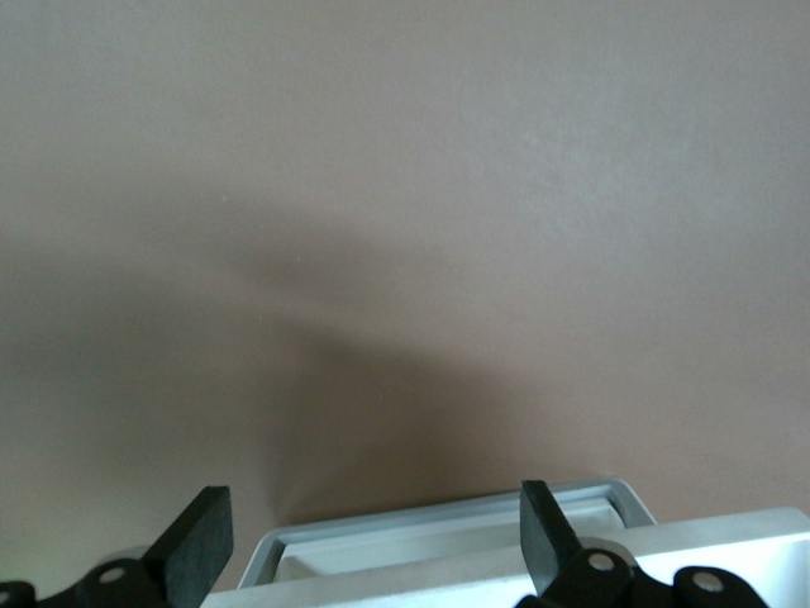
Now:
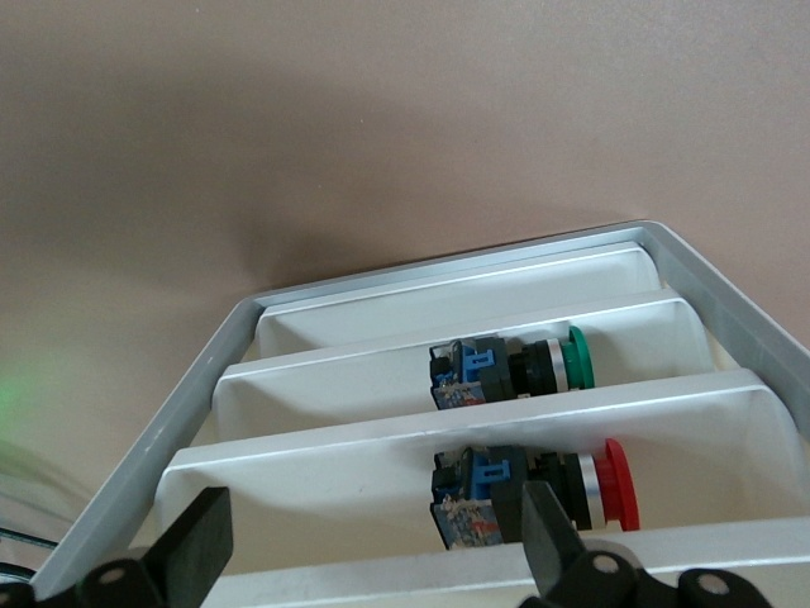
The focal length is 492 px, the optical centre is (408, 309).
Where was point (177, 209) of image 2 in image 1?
[217, 457]
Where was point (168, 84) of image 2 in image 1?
[228, 364]
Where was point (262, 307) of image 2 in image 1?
[283, 544]
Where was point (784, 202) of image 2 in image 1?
[720, 464]
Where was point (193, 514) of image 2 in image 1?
on the gripper
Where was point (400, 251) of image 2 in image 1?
[408, 496]
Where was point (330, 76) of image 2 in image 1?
[359, 365]
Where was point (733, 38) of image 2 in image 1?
[661, 352]
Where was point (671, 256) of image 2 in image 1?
[636, 522]
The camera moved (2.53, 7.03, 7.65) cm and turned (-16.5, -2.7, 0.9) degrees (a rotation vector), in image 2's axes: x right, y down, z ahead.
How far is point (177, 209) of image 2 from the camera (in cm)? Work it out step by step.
In image 1: (217, 457)
Lens distortion: small
With the camera's turn undone = (217, 457) rotated by (16.5, 2.7, -0.9) degrees = (252, 312)
Shift in y = 312 − 209 = 103 px
Pixels from centre = 312 − 309 = 3 px
Depth = (focal length × move down − pixels from centre × move ahead) / shift = (492 × 7.03 − 3 × 7.65) / 103 = (3458.76 − 22.95) / 103 = 3435.81 / 103 = 33.4 cm
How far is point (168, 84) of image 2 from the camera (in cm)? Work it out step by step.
In image 1: (228, 364)
Lens distortion: small
With the camera's turn undone = (228, 364) rotated by (16.5, 2.7, -0.9) degrees = (252, 224)
Shift in y = 224 − 84 = 140 px
Pixels from centre = 224 − 309 = -85 px
Depth = (focal length × move down − pixels from centre × move ahead) / shift = (492 × 7.03 − (-85) × 7.65) / 140 = (3458.76 − (-650.25)) / 140 = 4109.01 / 140 = 29.4 cm
